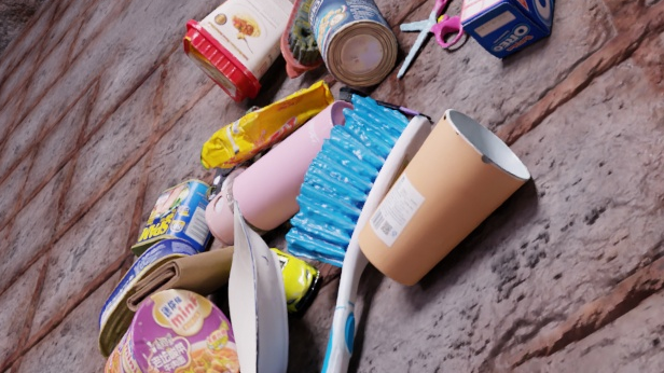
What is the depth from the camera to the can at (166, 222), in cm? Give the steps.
Edges: (131, 246), (208, 245)
Real size across the view ≈ 8.8 cm
Size in the image = √((208 - 131)² + (246 - 245)²) = 77 px
Focal length ≈ 990 px
Distance from the camera = focal length · real size / size in the image = 990 · 8.8 / 77 = 113.1 cm
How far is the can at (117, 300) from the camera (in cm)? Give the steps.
Edges: (188, 240), (98, 343)
Real size across the view ≈ 14.7 cm
Size in the image = √((188 - 98)² + (343 - 240)²) = 137 px
Distance from the camera = focal length · real size / size in the image = 990 · 14.7 / 137 = 106.2 cm
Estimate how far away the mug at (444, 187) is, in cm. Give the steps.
Edges: (369, 263), (496, 136)
Real size across the view ≈ 13.5 cm
Size in the image = √((496 - 369)² + (263 - 136)²) = 180 px
Distance from the camera = focal length · real size / size in the image = 990 · 13.5 / 180 = 74.2 cm
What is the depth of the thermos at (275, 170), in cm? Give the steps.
Edges: (205, 214), (351, 106)
Real size across the view ≈ 17.9 cm
Size in the image = √((351 - 205)² + (214 - 106)²) = 182 px
Distance from the camera = focal length · real size / size in the image = 990 · 17.9 / 182 = 97.4 cm
